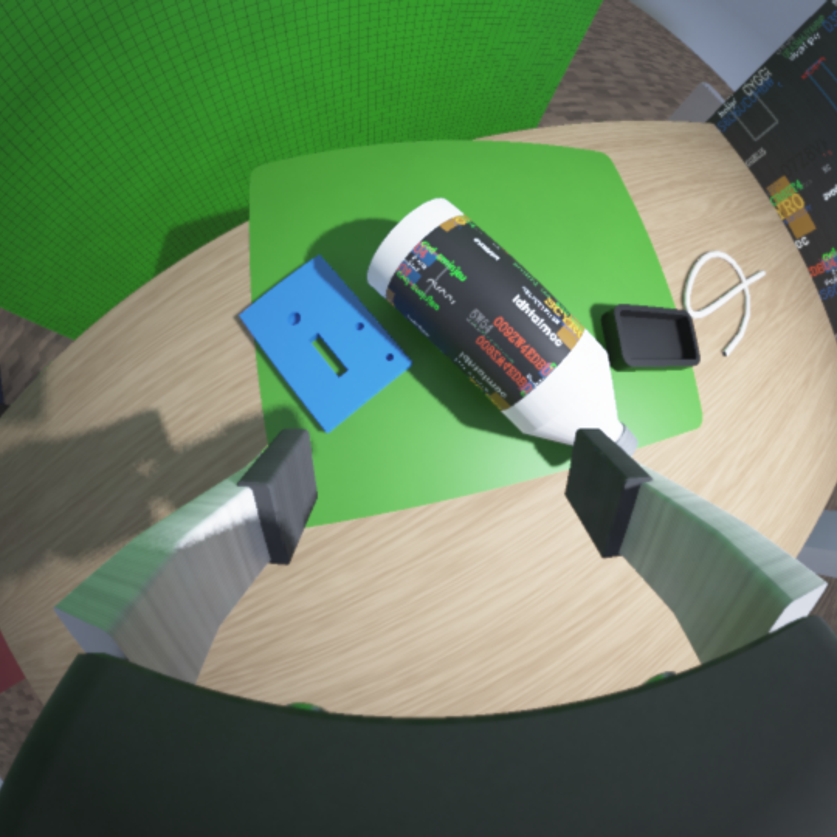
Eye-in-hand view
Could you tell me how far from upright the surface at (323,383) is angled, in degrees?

90 degrees

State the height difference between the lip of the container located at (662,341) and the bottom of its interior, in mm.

14 mm

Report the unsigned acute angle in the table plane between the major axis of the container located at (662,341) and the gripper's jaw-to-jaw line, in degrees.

5 degrees

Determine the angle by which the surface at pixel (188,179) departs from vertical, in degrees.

0 degrees

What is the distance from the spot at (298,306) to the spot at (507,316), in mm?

132 mm

